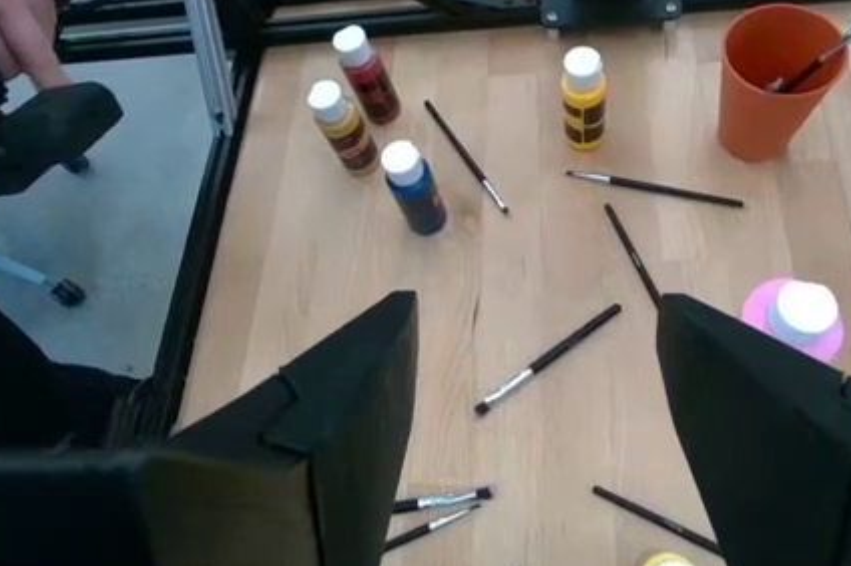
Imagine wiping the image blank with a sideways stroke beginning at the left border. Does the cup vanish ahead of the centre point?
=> no
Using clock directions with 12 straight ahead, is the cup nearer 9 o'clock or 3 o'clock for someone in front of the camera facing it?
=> 9 o'clock
